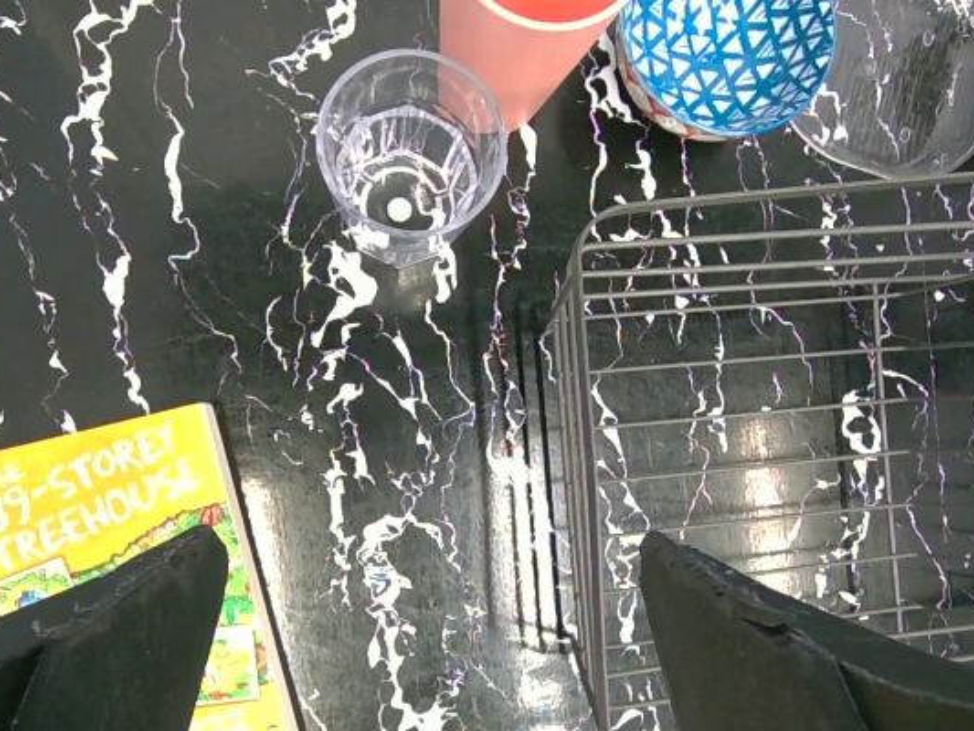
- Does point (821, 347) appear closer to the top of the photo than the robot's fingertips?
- yes
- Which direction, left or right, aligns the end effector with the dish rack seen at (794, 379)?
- right
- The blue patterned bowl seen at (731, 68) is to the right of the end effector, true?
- yes
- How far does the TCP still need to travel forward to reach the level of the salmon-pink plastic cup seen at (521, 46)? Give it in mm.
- 235 millimetres
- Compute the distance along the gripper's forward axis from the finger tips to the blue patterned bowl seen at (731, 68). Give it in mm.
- 321 millimetres
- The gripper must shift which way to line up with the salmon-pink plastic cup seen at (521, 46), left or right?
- right
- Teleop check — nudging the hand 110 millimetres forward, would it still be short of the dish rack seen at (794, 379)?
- yes
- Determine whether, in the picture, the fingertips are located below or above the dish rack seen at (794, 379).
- below
